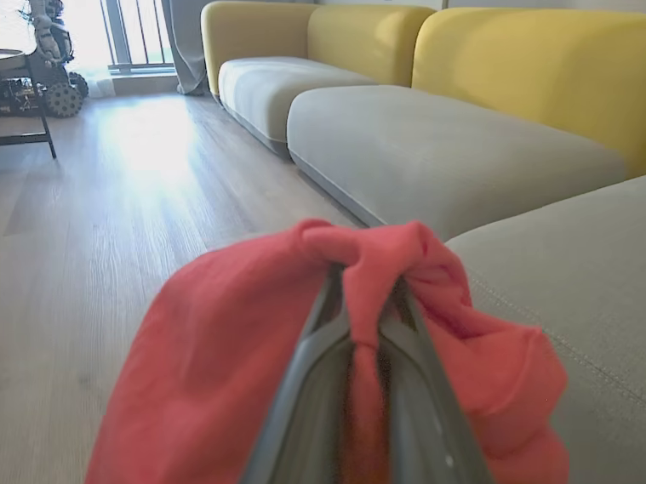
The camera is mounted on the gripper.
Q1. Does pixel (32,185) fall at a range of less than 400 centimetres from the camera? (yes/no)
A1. yes

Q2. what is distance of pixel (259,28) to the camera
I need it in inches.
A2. The depth is 108.3 inches.

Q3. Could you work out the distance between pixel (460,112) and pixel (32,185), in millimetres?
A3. Just about 1682 millimetres.

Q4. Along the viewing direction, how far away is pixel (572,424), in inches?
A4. About 15.8 inches from the camera.

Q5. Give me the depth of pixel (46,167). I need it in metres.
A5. Around 1.973 metres.

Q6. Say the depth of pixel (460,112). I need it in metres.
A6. The depth is 1.249 metres.

